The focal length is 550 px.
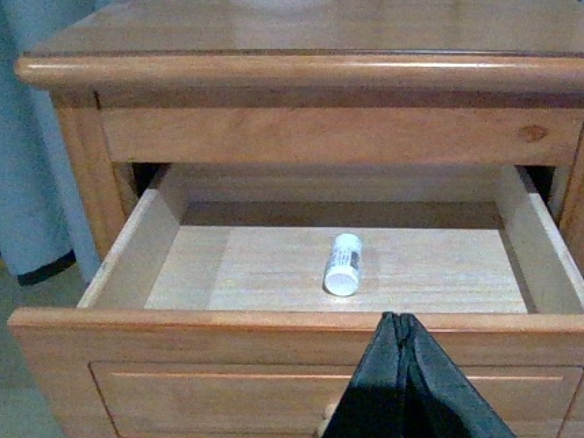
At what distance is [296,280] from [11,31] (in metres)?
0.525

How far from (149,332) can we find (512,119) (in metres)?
0.303

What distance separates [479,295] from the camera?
46.5 cm

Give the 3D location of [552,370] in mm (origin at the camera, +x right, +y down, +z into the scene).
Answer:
(153, 89, 305)

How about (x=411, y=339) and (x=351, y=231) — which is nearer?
(x=411, y=339)

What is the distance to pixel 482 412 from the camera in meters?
0.071

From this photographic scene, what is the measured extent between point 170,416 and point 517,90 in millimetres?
332

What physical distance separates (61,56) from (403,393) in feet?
1.348

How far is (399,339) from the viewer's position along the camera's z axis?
88 millimetres

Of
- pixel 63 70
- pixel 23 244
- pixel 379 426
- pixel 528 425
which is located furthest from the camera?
pixel 23 244

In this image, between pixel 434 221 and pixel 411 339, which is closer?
pixel 411 339

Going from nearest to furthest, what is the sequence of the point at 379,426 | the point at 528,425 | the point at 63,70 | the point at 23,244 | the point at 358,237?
the point at 379,426 < the point at 528,425 < the point at 63,70 < the point at 358,237 < the point at 23,244

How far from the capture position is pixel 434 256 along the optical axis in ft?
1.689

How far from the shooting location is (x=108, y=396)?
346 mm

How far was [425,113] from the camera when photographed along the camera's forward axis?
1.348 feet

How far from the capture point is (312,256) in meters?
0.525

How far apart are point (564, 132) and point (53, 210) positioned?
0.786 metres

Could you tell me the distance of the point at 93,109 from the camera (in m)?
0.434

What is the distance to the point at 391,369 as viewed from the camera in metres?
0.081

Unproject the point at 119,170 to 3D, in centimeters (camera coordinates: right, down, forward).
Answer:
(-14.6, -4.1, 47.7)

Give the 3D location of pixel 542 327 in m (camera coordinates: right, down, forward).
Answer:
(0.139, 0.060, 0.289)

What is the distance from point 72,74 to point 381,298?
0.991 ft
